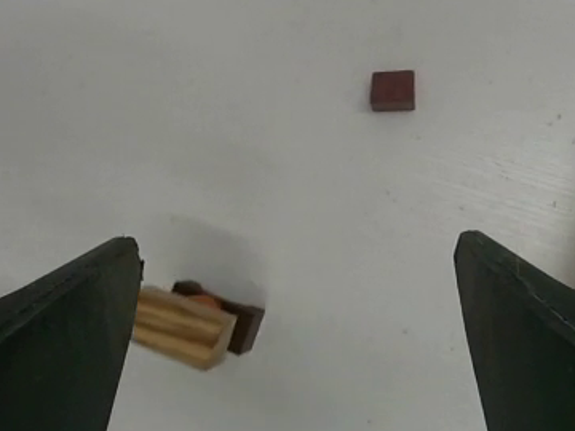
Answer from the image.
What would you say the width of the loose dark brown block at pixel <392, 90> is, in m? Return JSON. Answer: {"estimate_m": 0.030}
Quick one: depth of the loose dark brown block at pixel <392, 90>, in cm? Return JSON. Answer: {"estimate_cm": 42.6}
